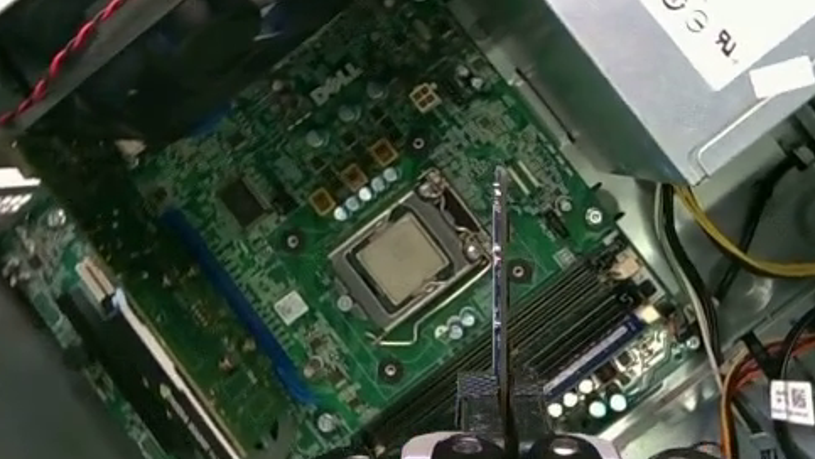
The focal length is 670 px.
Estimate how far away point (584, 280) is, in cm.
30.3
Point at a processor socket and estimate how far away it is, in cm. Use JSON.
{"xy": [424, 245], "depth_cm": 30.5}
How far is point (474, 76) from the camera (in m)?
0.311
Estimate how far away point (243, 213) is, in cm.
31.3
